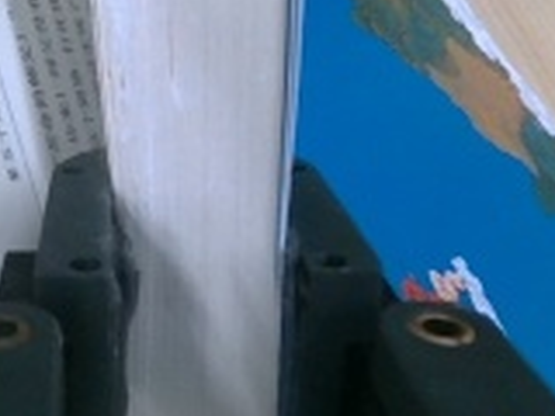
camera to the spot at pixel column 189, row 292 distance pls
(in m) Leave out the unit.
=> 0.087
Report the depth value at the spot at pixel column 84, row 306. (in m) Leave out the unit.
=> 0.075
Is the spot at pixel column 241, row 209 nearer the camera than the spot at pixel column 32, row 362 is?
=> No.
